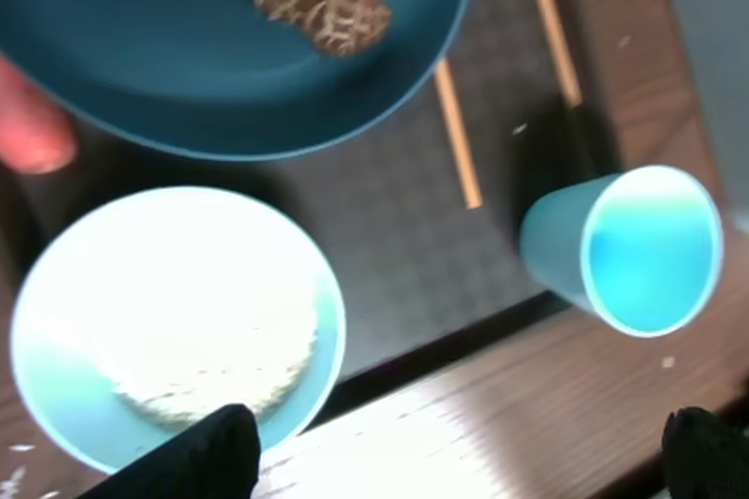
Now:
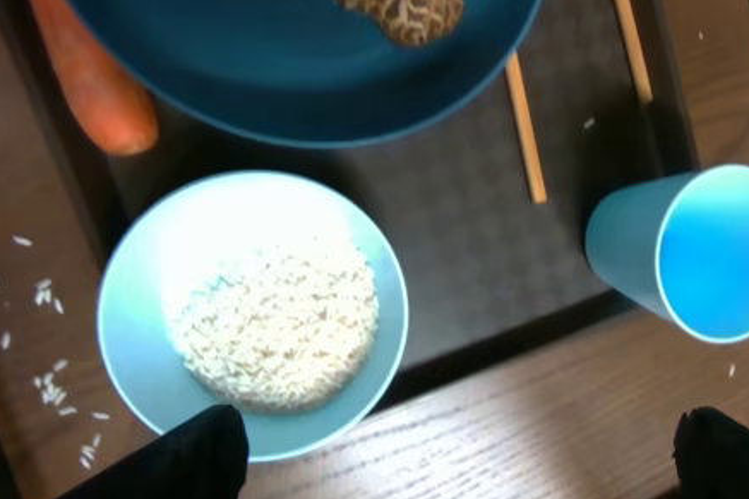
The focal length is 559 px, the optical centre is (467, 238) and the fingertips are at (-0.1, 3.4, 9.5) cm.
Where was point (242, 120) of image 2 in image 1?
[166, 136]
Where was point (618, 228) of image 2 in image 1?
[549, 231]
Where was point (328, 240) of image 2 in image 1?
[261, 256]
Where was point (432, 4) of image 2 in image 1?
[358, 15]
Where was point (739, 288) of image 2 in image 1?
[666, 284]
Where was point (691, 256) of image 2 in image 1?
[620, 255]
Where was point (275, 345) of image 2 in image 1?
[210, 363]
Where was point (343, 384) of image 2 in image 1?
[282, 398]
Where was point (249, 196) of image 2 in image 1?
[175, 212]
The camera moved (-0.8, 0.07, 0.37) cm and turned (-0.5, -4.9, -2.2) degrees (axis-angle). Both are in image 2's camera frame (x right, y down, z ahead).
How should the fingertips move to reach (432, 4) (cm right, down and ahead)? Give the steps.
Match in image 1: (358, 15)
Lens distortion: small
With the camera's turn undone = (358, 15) rotated by (0.5, 4.9, 2.2) degrees = (415, 9)
Parallax in x = 415 - 432 = -17 px
Pixels from centre = 415 - 467 = -52 px
Depth = (focal length * move right - pixels from centre * move ahead) / parallax = (559 * (-0.8) - (-52) * 0.37) / (-17) = (-447.2 - (-19.24)) / (-17) = -427.96 / (-17) = 25.2 cm
Right of the camera = (x - centre x) * depth / focal length = (432 - 467) * 25.2 / 559 = -1.6 cm
Down from the camera = (y - centre y) * depth / focal length = (4 - 238) * 25.2 / 559 = -10.5 cm
Offset = (right, down, depth) - fingertips = (-1.6, -10.5, 25.2) - (-0.1, 3.4, 9.5) = (-1.5, -13.9, 15.7) cm
Is that point where the fingertips would close? no
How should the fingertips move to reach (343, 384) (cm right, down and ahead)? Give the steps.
Match in image 1: (282, 398)
Lens distortion: small
With the camera's turn undone = (282, 398) rotated by (0.5, 4.9, 2.2) degrees = (328, 383)
Parallax in x = 328 - 343 = -15 px
Pixels from centre = 328 - 467 = -139 px
Depth = (focal length * move right - pixels from centre * move ahead) / parallax = (559 * (-0.8) - (-139) * 0.37) / (-15) = (-447.2 - (-51.43)) / (-15) = -395.77 / (-15) = 26.4 cm
Right of the camera = (x - centre x) * depth / focal length = (343 - 467) * 26.4 / 559 = -5.9 cm
Down from the camera = (y - centre y) * depth / focal length = (384 - 238) * 26.4 / 559 = 6.9 cm
Offset = (right, down, depth) - fingertips = (-5.9, 6.9, 26.4) - (-0.1, 3.4, 9.5) = (-5.8, 3.5, 16.9) cm
Is that point where the fingertips would close? no
